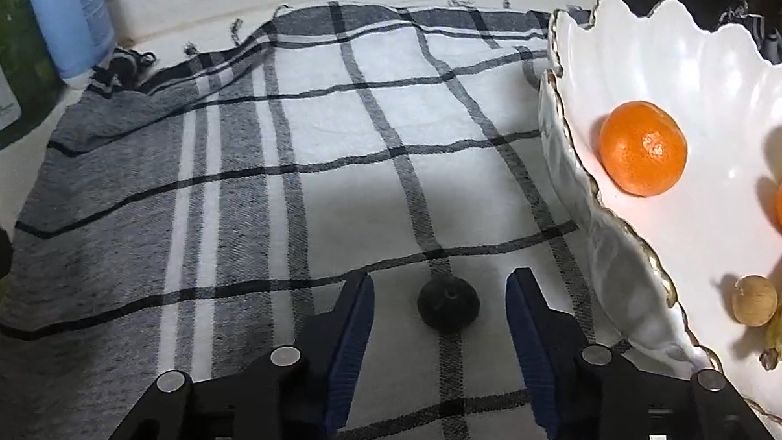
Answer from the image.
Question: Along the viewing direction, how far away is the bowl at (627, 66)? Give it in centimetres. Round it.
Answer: Approximately 21 centimetres.

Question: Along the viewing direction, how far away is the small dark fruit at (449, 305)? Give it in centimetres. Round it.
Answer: Approximately 14 centimetres.

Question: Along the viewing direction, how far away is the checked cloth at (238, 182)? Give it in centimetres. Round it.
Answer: Approximately 17 centimetres.

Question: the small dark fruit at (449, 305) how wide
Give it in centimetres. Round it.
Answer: 2 centimetres, roughly.

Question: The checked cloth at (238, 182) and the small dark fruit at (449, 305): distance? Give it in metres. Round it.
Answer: About 0.11 metres apart.

